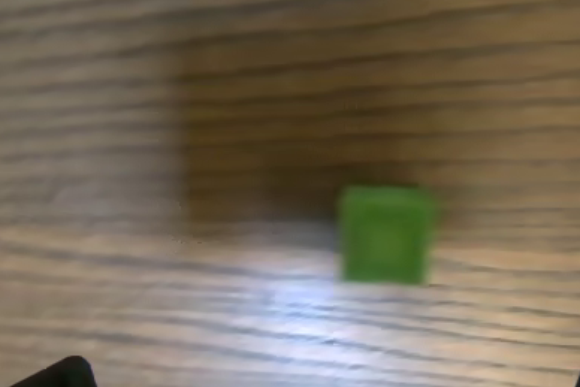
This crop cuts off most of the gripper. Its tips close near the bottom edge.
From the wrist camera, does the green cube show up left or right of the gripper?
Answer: right
